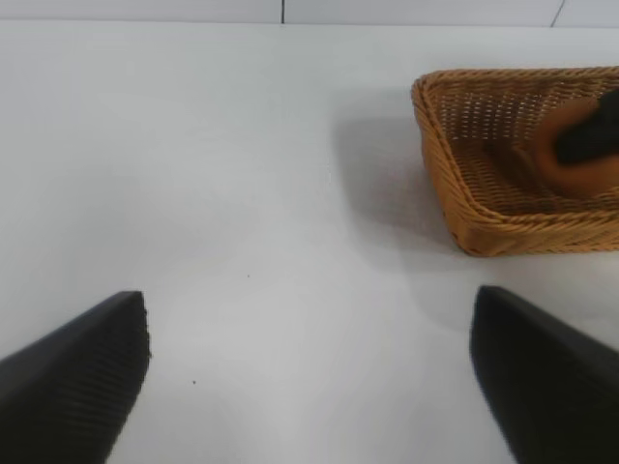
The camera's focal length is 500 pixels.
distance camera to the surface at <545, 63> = 66.7cm
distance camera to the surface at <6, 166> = 47.8cm
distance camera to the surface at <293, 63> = 62.1cm
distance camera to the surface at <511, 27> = 71.9cm
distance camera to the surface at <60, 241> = 42.8cm
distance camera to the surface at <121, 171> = 48.4cm
